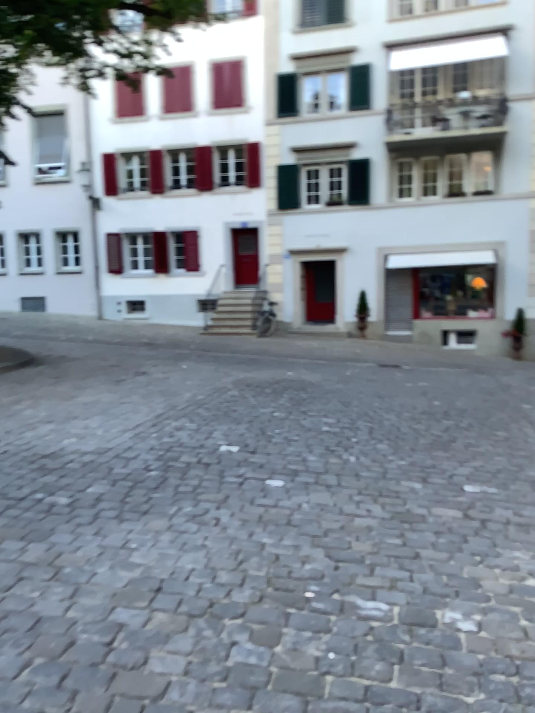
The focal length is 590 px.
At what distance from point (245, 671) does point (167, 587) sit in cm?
66

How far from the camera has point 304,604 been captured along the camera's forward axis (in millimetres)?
2469

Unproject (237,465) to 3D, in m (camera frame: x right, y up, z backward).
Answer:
(-0.22, -0.88, -4.44)

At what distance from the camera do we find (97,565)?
9.08 ft

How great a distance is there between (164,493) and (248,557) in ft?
3.44

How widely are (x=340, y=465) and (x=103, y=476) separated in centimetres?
174

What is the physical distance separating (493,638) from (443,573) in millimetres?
512

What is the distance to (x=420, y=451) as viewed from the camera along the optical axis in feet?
16.1

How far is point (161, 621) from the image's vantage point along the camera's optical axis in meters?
2.32

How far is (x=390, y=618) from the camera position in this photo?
2.38 m

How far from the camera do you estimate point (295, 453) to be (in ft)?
15.6

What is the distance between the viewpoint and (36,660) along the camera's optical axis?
81.2 inches

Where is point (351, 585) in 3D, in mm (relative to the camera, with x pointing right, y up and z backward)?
(379, -1058, -2643)

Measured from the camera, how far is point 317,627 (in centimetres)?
231

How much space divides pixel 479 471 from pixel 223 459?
76.1 inches

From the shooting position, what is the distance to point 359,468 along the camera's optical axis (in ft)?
14.6

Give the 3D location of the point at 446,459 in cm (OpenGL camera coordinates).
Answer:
(142, -88, -468)
